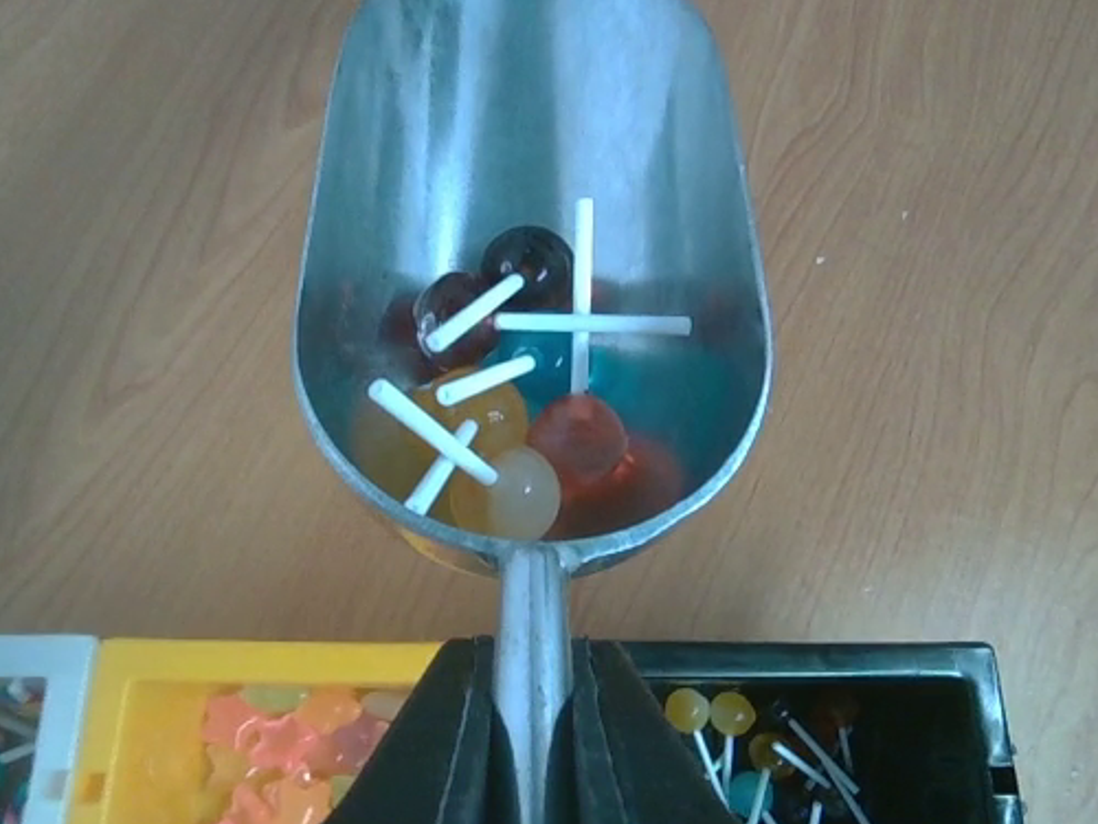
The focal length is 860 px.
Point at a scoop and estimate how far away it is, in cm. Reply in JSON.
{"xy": [508, 93], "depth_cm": 13.9}
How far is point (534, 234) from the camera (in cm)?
12.7
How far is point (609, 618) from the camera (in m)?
0.31
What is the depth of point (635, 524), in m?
0.10
